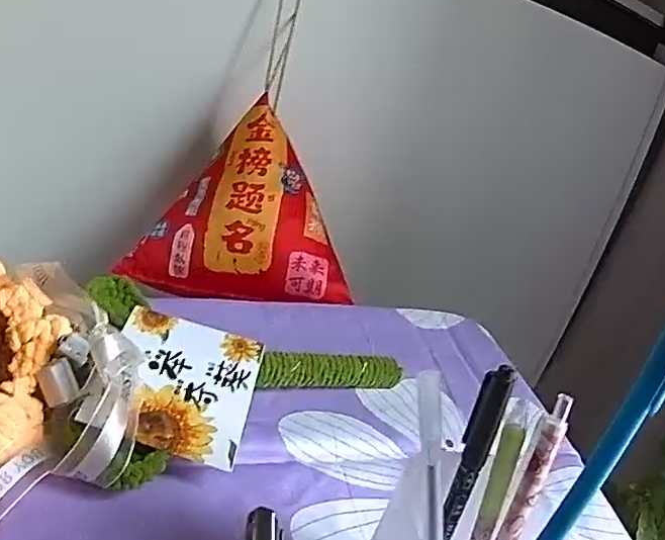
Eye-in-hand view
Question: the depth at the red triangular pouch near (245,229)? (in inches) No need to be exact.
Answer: About 21 in.

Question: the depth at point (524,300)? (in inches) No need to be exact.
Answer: About 35 in.

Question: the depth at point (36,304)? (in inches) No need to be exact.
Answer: About 13 in.

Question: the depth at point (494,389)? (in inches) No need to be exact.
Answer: About 9 in.

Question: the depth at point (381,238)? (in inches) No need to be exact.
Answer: About 30 in.

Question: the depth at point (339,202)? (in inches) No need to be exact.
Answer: About 28 in.

